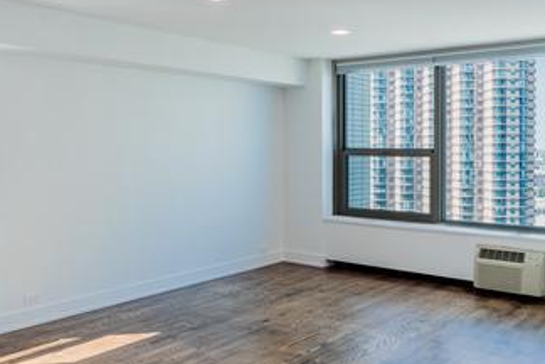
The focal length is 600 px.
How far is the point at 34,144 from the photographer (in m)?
4.92

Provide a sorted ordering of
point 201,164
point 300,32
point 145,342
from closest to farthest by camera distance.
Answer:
point 145,342 → point 300,32 → point 201,164

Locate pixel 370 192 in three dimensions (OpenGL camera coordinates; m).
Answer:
(1.15, -0.12, -6.92)

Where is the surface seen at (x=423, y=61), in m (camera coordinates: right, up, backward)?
(1.57, 1.25, -6.10)

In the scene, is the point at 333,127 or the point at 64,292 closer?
the point at 64,292

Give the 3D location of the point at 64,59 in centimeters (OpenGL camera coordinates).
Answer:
(-165, 99, -500)

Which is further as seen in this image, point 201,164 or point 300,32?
point 201,164

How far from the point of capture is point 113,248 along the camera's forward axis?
18.1ft

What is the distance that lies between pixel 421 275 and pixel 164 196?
2743 mm

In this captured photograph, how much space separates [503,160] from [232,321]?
3.08 m

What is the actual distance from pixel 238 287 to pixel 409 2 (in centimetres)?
324

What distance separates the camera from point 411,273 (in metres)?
6.34

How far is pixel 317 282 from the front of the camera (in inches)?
243

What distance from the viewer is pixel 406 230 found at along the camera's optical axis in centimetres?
629

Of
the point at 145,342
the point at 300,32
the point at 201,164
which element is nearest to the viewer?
the point at 145,342

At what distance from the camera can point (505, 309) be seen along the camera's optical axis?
16.5 ft

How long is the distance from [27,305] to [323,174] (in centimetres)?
331

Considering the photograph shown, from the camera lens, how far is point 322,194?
6.89 metres

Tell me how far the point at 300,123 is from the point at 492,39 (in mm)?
2435

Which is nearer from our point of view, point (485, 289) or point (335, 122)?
point (485, 289)

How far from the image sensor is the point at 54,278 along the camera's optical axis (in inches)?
201

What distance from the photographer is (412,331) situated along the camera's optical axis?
450 centimetres

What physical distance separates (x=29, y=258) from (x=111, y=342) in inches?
41.6
